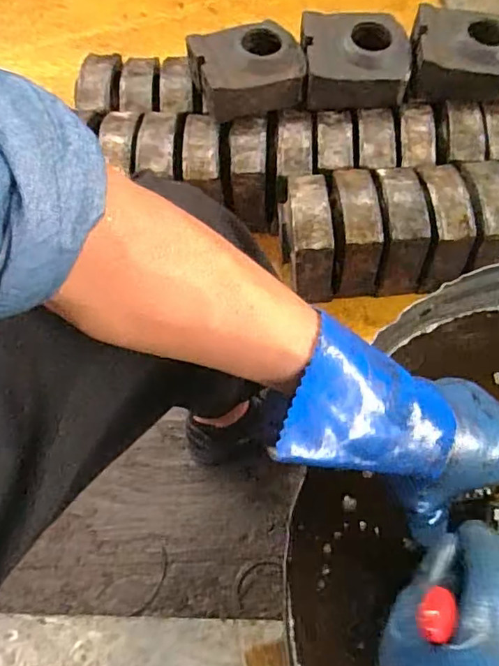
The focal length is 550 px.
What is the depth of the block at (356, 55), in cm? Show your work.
Edge pixels: (305, 61), (411, 61)
True size ≈ 19.0 cm
Size in the image = 411 - 305 = 106 px
Depth = focal length · true size / size in the image = 550 · 19.0 / 106 = 98.6 cm
